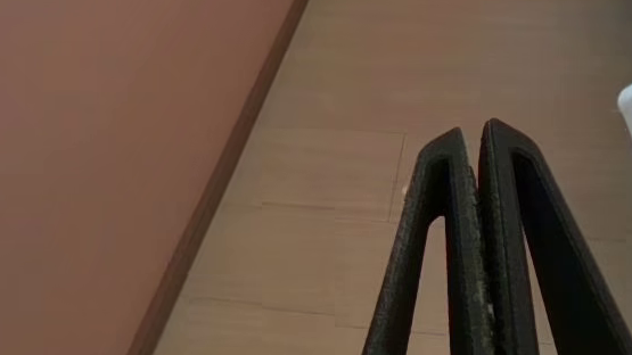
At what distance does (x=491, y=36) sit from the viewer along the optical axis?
144.9 cm

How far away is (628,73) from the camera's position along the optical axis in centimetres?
132.8

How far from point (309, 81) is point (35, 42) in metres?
0.732

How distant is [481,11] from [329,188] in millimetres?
616

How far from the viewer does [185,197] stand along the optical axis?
1039mm

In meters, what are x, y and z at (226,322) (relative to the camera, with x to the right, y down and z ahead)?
(-0.111, 0.187, 0.974)

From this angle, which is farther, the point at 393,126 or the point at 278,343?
the point at 393,126

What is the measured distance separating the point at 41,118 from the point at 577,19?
1138mm

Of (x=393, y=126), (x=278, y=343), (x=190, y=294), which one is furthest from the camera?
(x=393, y=126)

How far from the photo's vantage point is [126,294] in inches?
35.22

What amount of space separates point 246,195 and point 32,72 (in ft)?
1.648

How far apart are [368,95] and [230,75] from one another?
271 millimetres

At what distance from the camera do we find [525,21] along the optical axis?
1486mm

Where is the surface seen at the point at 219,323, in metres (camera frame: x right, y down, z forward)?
(-0.120, 0.189, 0.975)

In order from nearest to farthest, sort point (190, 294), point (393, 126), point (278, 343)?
point (278, 343)
point (190, 294)
point (393, 126)

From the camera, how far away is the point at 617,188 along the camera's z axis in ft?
3.612

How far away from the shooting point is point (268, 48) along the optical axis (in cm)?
134.6

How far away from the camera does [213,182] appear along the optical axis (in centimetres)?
113.2

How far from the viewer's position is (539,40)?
1431 millimetres

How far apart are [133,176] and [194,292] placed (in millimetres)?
207

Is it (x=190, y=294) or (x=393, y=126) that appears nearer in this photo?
(x=190, y=294)

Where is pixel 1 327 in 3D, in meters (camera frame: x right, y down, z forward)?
(-0.263, 0.128, 0.666)
